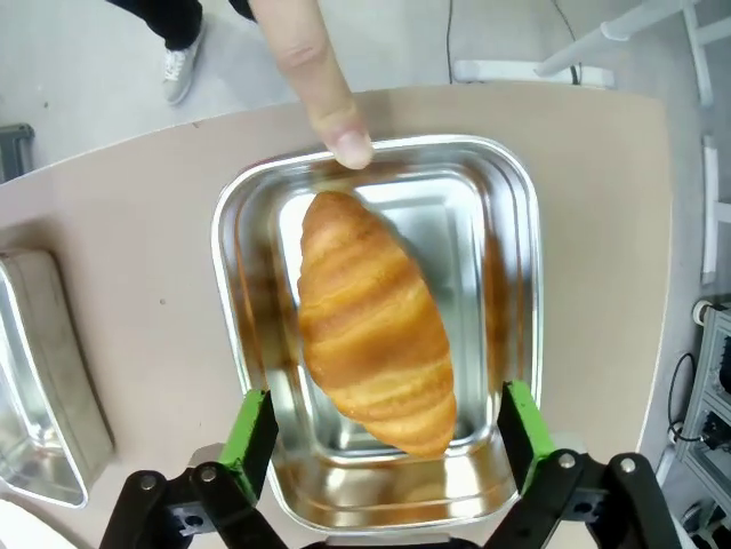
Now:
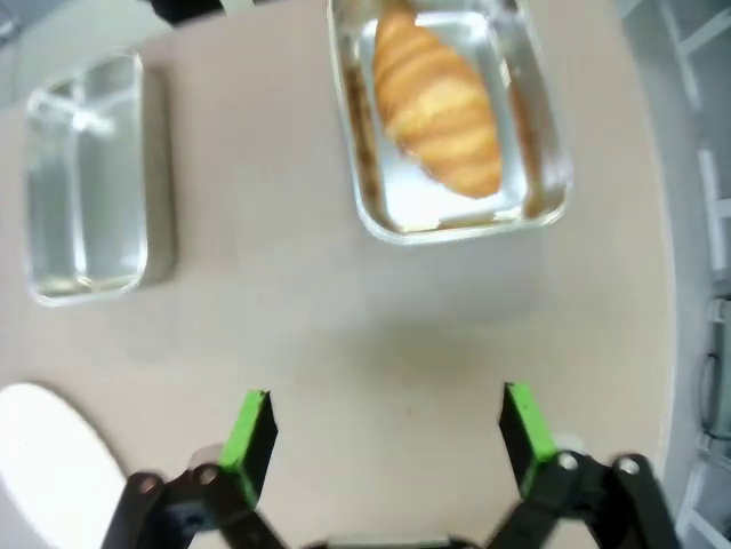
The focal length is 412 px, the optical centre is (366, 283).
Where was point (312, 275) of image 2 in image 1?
hidden
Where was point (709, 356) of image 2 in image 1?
[685, 356]
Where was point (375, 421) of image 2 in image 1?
out of view
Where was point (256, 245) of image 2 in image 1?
[190, 449]
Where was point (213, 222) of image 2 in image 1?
[141, 421]
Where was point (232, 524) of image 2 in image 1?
on the gripper
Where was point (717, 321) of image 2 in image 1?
[699, 324]
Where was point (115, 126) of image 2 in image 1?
[16, 289]
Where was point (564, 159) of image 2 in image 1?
hidden
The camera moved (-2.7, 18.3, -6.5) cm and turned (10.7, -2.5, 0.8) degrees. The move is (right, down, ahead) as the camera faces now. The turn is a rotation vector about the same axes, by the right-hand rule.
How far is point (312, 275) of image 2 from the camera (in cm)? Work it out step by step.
Same point in image 1: hidden, so can't triangulate
Estimated depth ≈ 28.6 cm
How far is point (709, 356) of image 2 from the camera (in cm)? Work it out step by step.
Same point in image 1: (685, 356)
Lens distortion: too large to triangulate
Estimated depth ≈ 106.1 cm
